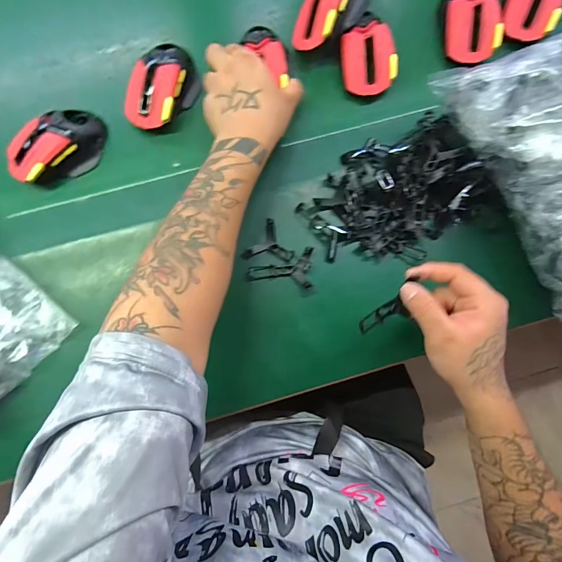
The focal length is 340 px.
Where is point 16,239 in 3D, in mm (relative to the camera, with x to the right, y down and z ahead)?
(-332, -51, 432)

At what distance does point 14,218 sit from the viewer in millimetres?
441

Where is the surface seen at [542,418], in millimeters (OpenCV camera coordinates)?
(845, 449, 1077)

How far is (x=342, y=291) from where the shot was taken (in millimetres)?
419

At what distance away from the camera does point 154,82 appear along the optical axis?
16.61 inches

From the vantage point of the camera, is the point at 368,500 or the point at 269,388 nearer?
the point at 368,500

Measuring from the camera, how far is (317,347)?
40.5cm

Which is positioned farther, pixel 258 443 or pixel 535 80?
pixel 258 443

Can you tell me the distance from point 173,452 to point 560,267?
40.9cm

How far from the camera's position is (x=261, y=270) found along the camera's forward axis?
0.41m

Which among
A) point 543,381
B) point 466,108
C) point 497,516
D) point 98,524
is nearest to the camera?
point 98,524

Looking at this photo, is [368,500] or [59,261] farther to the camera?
[59,261]

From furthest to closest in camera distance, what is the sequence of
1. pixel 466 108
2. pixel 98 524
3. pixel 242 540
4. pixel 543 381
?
1. pixel 543 381
2. pixel 466 108
3. pixel 242 540
4. pixel 98 524

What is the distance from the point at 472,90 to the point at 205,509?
505 millimetres

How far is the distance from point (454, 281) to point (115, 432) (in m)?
0.30

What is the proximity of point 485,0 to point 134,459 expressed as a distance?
610mm

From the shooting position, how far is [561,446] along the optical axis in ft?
3.48

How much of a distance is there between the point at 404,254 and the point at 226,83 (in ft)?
0.93

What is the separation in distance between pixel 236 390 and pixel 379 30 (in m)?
0.46

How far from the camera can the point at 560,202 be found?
0.34 meters

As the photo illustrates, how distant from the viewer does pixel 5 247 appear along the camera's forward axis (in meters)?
0.42

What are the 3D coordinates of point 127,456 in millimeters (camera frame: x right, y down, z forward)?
(-93, 107, 199)

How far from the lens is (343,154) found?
0.44 metres
